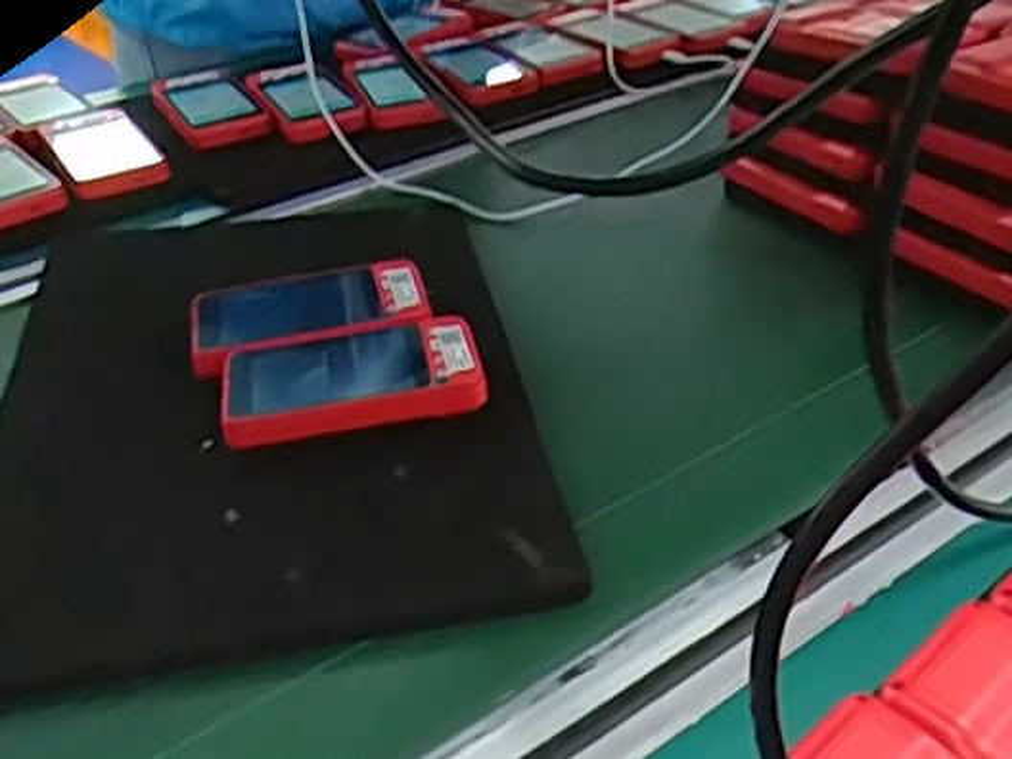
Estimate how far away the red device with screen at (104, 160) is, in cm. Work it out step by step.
Edges: (36, 131), (171, 174)
True span ~ 10.3 cm
Span in pixels = sqrt((171 - 36)**2 + (174 - 131)**2) = 142 px
Focal length ~ 1070 px
Distance from the camera = focal length * true span / span in pixels = 1070 * 10.3 / 142 = 77.6 cm
